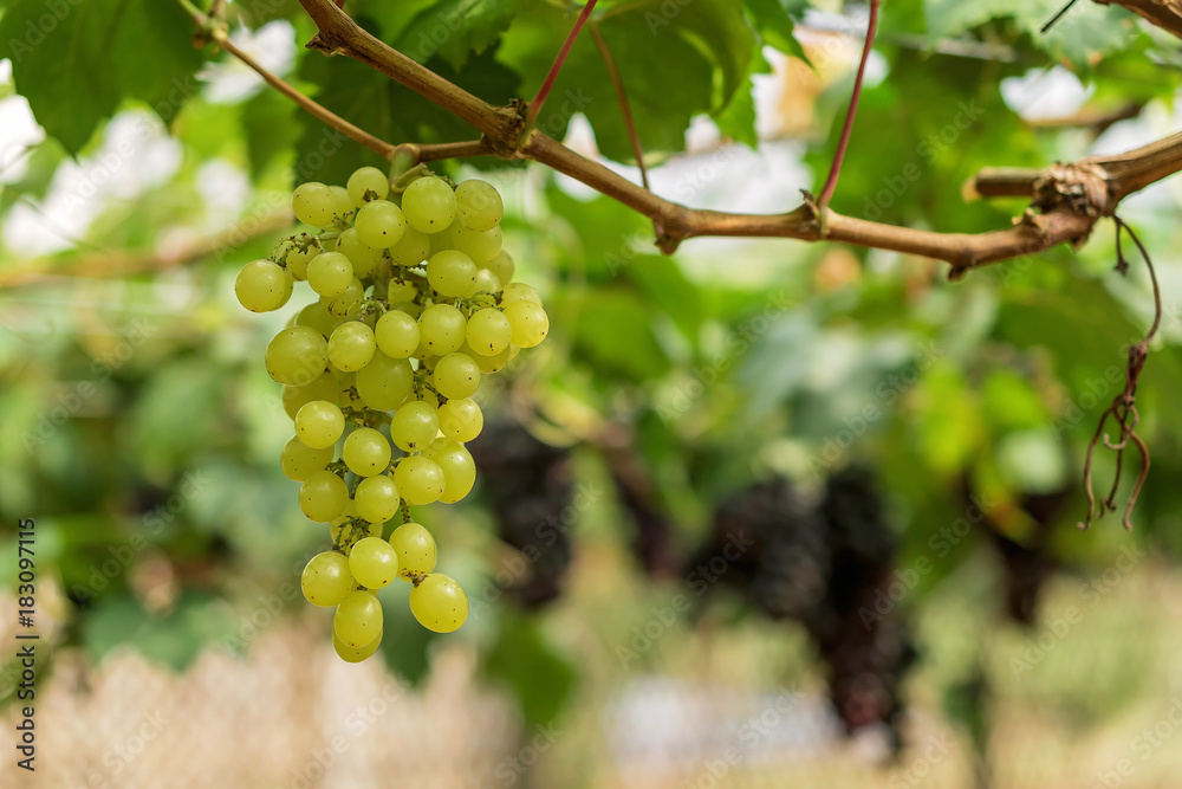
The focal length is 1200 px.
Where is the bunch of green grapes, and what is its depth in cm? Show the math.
Pixel: (388, 376)
Endpoints: (367, 657), (413, 170)
Size in the image = √((413 − 367)² + (657 − 170)²) = 489 px
Real size ≈ 16.5 cm
Distance = focal length × real size / size in the image = 1200 × 16.5 / 489 = 40.5 cm
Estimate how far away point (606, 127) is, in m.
0.574
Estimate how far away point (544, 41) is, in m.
0.544
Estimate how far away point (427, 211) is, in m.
0.402
